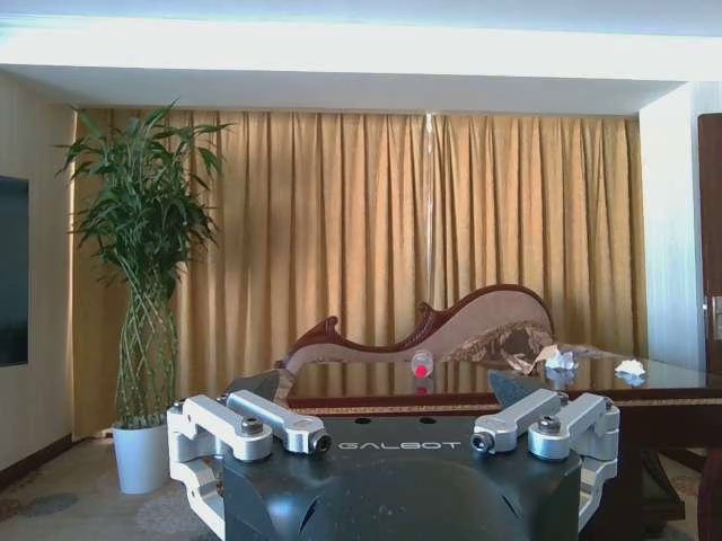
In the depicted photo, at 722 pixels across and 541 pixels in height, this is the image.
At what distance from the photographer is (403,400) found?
3.533 ft

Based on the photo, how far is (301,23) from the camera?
2.376m

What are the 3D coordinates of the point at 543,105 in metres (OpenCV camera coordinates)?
(1.226, -1.163, 3.000)

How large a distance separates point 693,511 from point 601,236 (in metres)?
1.971

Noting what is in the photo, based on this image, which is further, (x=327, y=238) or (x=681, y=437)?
(x=327, y=238)

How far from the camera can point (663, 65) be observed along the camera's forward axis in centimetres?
256.5

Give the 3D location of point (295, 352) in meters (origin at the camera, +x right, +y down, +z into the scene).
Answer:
(-0.395, 0.444, 2.602)

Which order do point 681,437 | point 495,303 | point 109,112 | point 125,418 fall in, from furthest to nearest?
point 109,112, point 495,303, point 125,418, point 681,437

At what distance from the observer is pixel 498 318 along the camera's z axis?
2651 millimetres

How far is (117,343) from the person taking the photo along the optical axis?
10.211ft

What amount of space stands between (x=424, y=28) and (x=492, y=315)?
1.678 metres

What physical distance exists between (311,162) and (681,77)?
2355mm

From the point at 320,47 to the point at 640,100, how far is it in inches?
83.51

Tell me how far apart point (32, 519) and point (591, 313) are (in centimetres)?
364.4

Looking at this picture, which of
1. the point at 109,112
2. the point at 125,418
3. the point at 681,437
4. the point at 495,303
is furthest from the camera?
the point at 109,112

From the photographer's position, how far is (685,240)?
8.584 ft

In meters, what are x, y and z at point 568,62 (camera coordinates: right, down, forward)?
(1.177, -1.227, 2.525)

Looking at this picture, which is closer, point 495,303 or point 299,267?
point 495,303

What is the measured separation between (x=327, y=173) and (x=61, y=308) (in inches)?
79.99

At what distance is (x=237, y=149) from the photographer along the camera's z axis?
319.9cm

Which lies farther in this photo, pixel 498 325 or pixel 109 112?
pixel 109 112

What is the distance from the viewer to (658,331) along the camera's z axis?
2850mm

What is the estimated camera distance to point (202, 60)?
2.395 m
